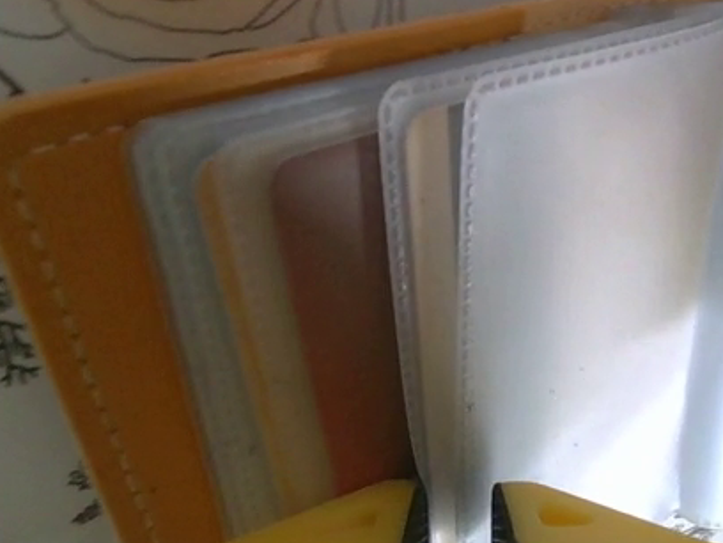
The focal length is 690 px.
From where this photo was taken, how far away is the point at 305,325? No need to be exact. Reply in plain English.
The depth is 8 centimetres.

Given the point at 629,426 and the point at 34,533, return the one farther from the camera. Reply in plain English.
The point at 629,426 sits farther back.

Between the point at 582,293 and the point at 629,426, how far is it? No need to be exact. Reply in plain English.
Just about 4 centimetres.

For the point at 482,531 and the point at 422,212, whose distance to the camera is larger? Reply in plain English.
Looks like the point at 482,531.

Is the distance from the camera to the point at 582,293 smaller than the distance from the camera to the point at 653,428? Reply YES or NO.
YES

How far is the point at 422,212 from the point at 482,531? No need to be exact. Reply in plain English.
It comes to 6 centimetres.

